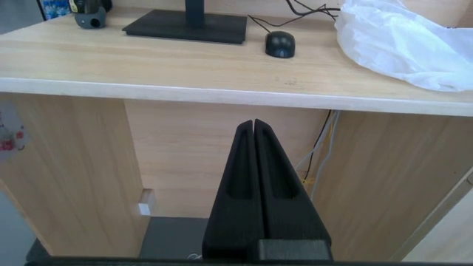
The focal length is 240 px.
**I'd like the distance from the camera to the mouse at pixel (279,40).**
Somewhere near 0.389 m.

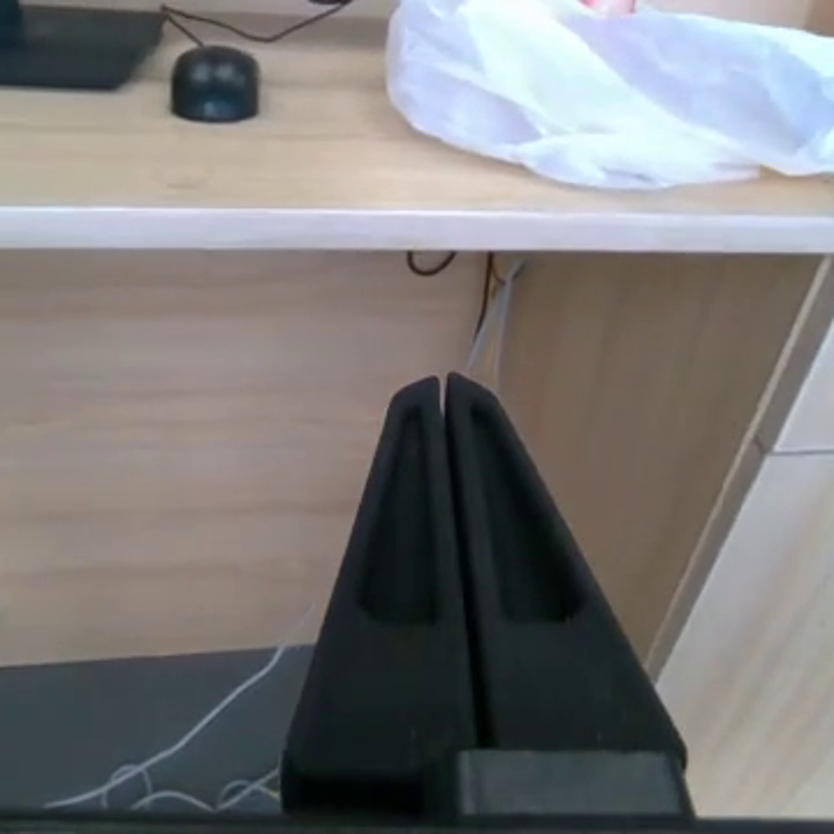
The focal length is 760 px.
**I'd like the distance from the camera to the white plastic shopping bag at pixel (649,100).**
Somewhere near 0.356 m.

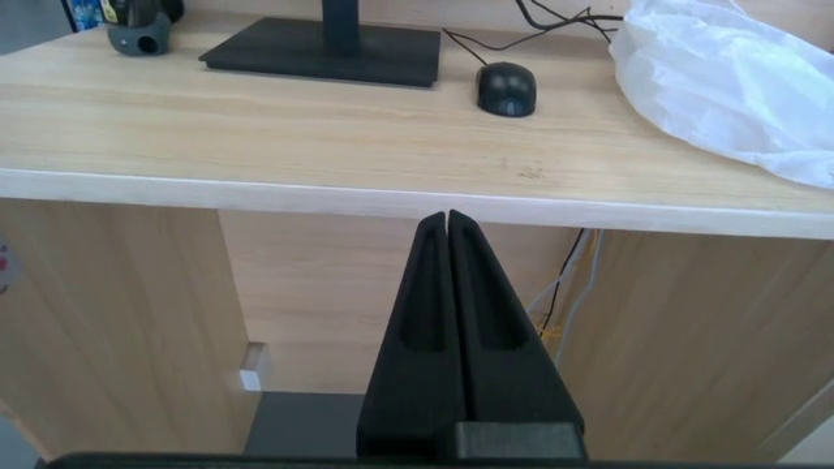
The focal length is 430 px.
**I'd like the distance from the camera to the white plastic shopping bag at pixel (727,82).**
Somewhere near 0.293 m.

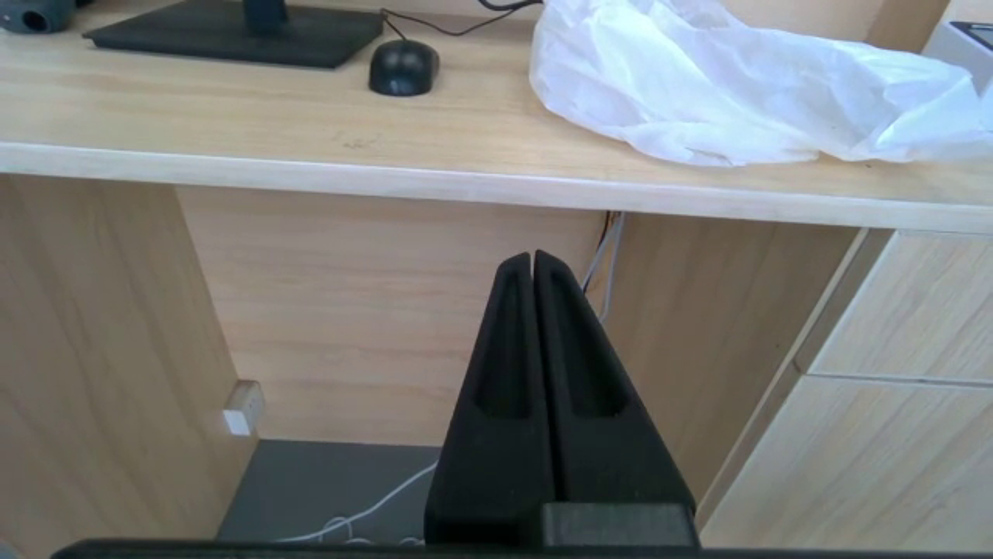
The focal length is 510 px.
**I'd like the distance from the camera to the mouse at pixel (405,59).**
Somewhere near 0.391 m.

